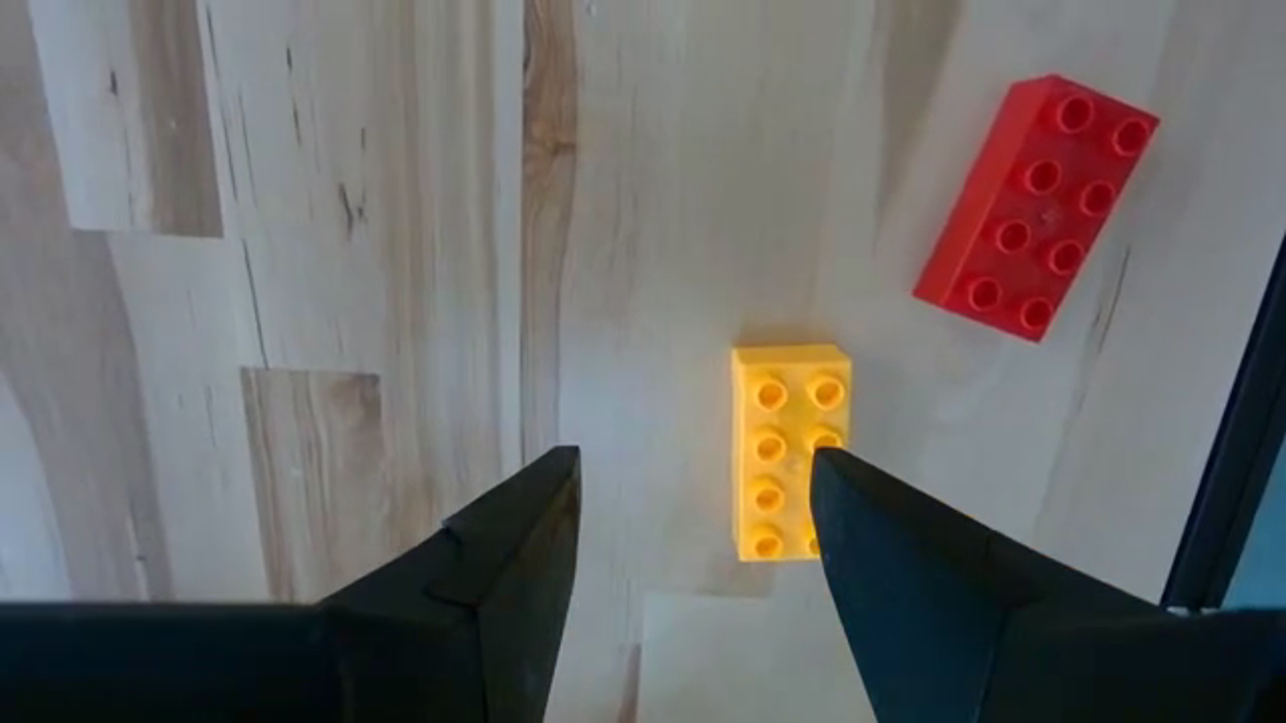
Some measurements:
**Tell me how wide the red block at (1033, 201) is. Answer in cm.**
4cm

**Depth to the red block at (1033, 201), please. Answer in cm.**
17cm

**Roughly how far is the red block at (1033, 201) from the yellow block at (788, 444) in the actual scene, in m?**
0.09m

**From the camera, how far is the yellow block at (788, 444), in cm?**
19cm

